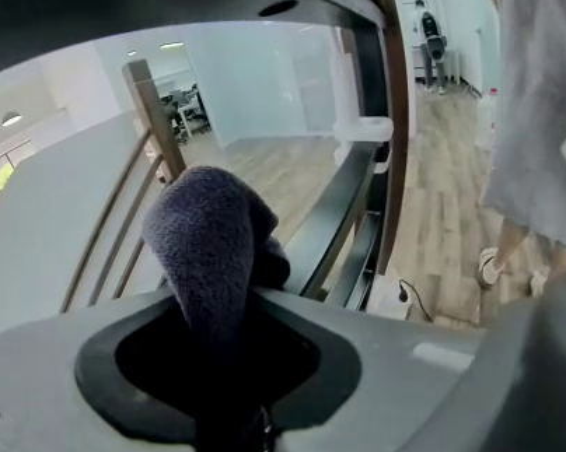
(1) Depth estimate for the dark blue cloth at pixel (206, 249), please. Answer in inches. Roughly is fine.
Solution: 3
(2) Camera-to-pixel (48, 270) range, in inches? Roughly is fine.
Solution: 33
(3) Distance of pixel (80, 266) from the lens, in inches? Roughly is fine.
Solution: 40
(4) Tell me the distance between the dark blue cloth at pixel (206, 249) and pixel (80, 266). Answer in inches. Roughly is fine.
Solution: 64
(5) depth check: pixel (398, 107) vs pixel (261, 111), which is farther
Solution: pixel (261, 111)
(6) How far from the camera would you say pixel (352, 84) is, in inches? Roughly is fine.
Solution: 10
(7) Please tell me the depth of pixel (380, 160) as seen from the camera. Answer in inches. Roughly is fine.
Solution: 11
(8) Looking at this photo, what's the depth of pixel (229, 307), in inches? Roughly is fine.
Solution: 4
